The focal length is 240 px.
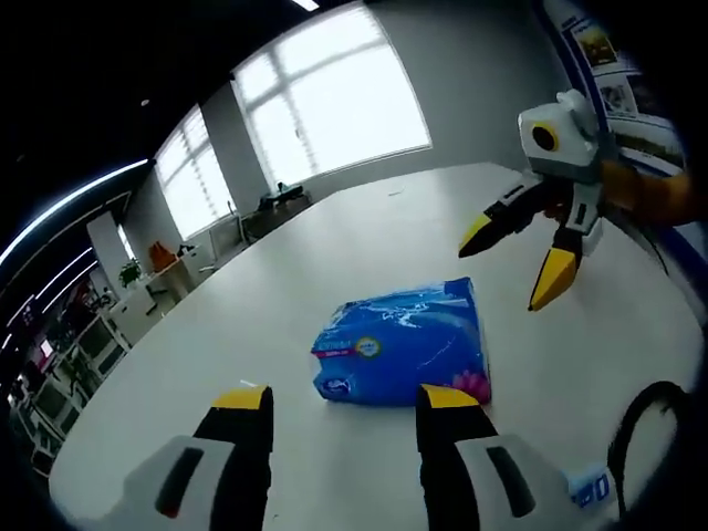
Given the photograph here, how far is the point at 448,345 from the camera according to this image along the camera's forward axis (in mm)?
136

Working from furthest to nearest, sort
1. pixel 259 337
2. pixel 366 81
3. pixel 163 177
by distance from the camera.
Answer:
pixel 163 177
pixel 366 81
pixel 259 337

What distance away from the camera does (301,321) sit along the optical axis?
0.321 metres

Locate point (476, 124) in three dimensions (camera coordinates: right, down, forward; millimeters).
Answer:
(1096, -1335, 1507)

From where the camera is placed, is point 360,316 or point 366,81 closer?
point 360,316

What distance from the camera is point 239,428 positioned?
6.9 cm

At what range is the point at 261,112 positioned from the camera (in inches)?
87.93

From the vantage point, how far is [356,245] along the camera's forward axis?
0.518 m

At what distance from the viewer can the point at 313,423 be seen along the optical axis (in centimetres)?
17.3

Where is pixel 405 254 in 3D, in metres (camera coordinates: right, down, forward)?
(0.094, -0.038, 0.395)

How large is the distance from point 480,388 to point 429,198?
0.663m

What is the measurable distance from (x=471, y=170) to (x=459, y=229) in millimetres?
775

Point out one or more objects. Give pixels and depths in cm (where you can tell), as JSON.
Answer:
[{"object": "cable", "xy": [626, 433]}, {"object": "white table", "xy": [332, 243], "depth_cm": 58.1}, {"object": "blue plastic tissue pack", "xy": [404, 343], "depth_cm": 14.9}]

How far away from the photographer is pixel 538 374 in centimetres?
13.2

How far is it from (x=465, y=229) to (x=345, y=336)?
1.160 ft

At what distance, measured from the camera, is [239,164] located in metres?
2.670

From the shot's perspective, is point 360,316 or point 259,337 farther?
point 259,337

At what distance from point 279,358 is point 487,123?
2267mm
